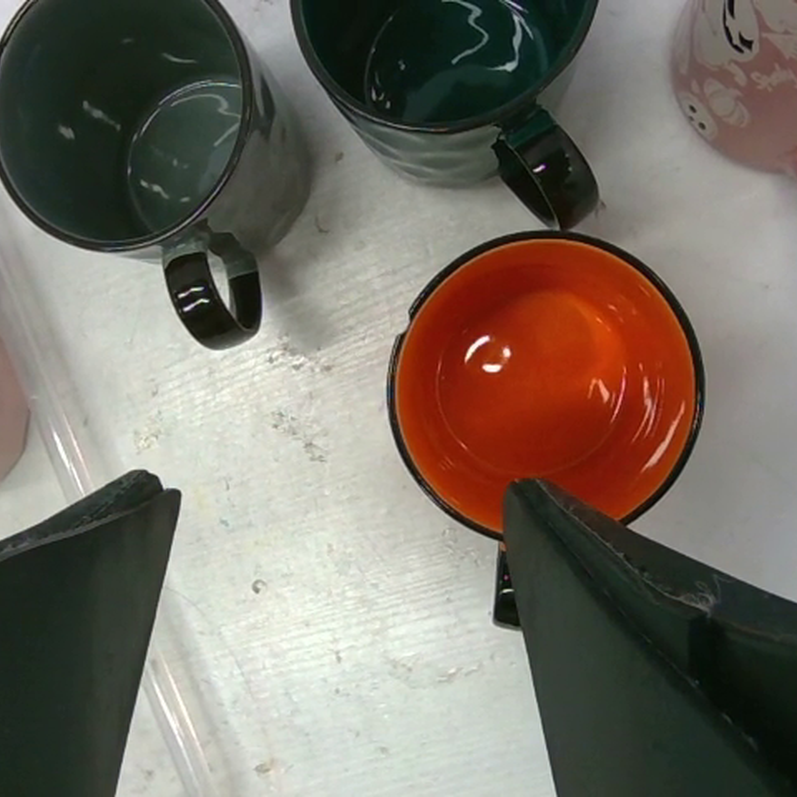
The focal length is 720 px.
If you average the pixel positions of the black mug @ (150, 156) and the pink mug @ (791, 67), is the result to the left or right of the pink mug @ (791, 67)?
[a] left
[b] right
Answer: [a]
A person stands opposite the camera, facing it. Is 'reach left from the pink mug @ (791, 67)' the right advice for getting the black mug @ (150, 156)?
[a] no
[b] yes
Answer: [a]
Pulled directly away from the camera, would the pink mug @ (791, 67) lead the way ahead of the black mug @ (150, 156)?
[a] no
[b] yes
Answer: [a]
